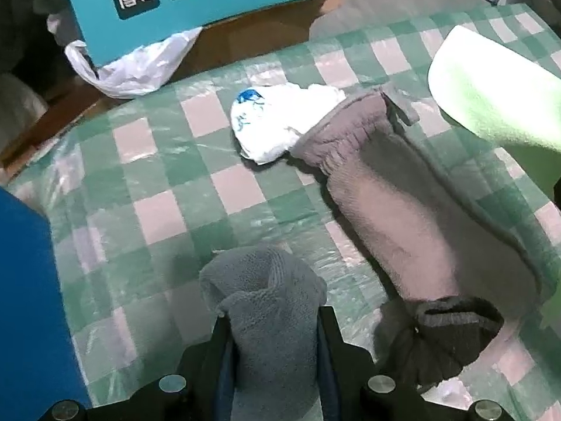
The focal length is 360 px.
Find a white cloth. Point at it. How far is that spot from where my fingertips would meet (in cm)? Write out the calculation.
Where the fingertips would meet: at (273, 316), depth ≈ 13.1 cm
White cloth: at (270, 117), depth ≈ 22.4 cm
Ahead = object depth - fingertip depth = 22.4 - 13.1 = 9.3 cm
Right of the fingertips ≈ -0.2 cm
Down from the fingertips ≈ -10.2 cm
Straight-line distance = sqrt(ahead^2 + right^2 + down^2) = sqrt(9.3^2 + (-0.2)^2 + (-10.2)^2) = 13.8 cm
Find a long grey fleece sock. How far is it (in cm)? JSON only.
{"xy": [270, 294], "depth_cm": 10.2}
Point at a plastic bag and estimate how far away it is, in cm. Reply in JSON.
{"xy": [147, 67], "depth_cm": 37.9}
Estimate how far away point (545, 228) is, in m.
0.246
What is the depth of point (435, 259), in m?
0.203
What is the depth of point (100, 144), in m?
0.254
